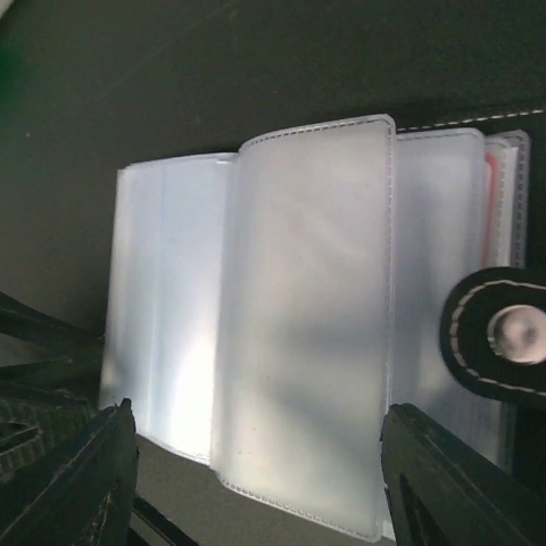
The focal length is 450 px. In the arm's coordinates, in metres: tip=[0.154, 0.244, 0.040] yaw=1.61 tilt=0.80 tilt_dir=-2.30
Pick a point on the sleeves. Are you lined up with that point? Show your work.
Sleeves: at (257, 412)
Spot straight below the gripper: (305, 412)
Error right in the picture ≈ -0.015 m
Error up in the picture ≈ -0.001 m
Picture right, in the arm's axes = (cos(yaw), sin(yaw)) = (cos(1.61), sin(1.61)) = (-0.039, 0.999)
Picture up, in the arm's axes = (-sin(yaw), cos(yaw)) = (-0.999, -0.039)
Move = error right × picture right + error up × picture up = -0.015 × (-0.039, 0.999) + (-0.001) × (-0.999, -0.039) = (0.002, -0.015) m
New position = tip + move = (0.154, 0.244) + (0.002, -0.015) = (0.156, 0.229) m
Distance to move = √(0.002² + (-0.015)²) = 0.015 m
Lined up (within 0.02 m)? 0.015 < 0.02, so yes
